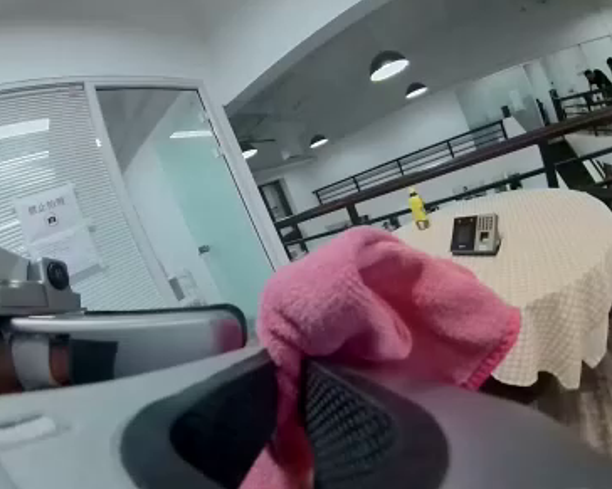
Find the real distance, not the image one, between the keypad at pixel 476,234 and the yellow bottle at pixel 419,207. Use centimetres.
Roughly 45.0 centimetres.

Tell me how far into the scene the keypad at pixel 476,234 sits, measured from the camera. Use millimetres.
Its depth is about 765 millimetres.

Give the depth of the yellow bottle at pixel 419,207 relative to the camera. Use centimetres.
The depth is 118.9 centimetres.

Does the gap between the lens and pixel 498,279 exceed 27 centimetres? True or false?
True.

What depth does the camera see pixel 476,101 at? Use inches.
Roughly 201.3 inches.

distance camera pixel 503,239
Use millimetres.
About 744 millimetres from the camera.

